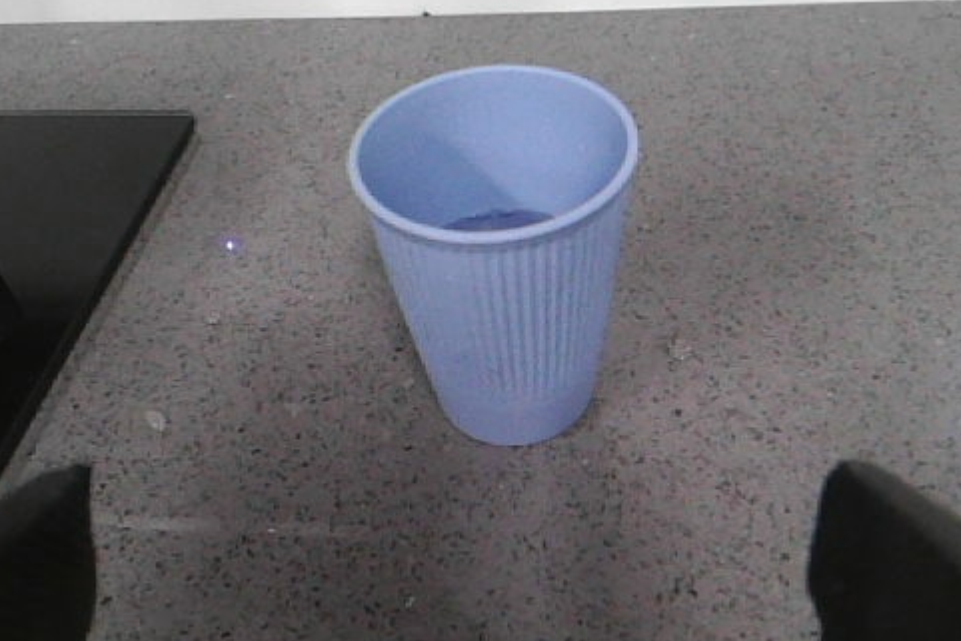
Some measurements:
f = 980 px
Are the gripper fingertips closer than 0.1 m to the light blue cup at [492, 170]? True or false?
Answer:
False.
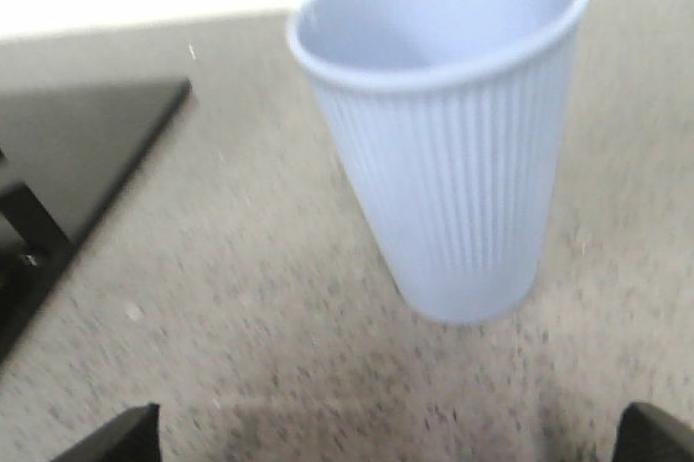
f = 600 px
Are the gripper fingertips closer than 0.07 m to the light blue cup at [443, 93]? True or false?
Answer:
False.
